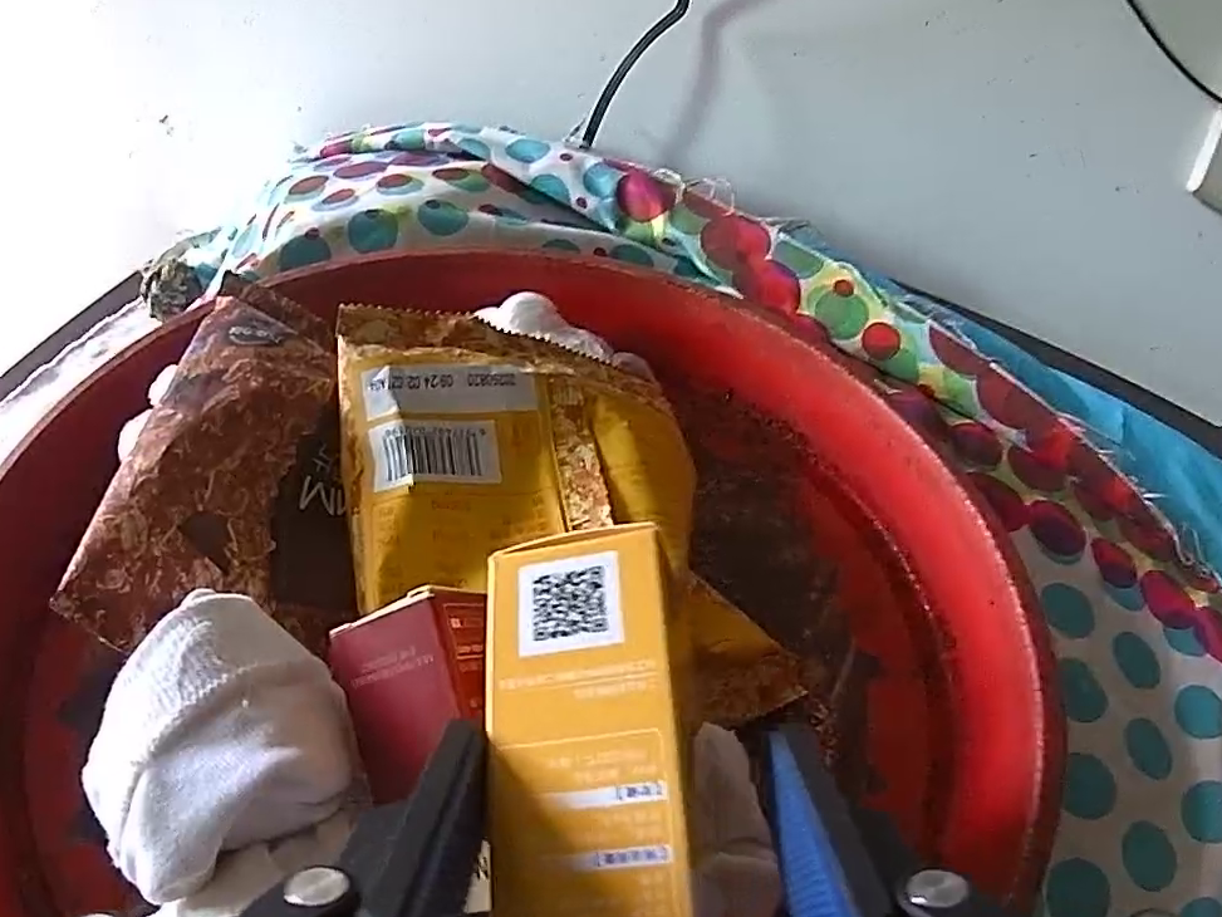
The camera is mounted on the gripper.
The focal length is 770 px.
Would the QR code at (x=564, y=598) slide through a gap that the white cloth at (x=222, y=745) only barely fits through?
yes
Suppose the image is cut down the middle and the two halves trade places. Would the white cloth at (x=222, y=745) then sit in the left-hand half?
no
Would a person facing the camera need to reach to their right to get the red bowl at (x=837, y=524)?
no
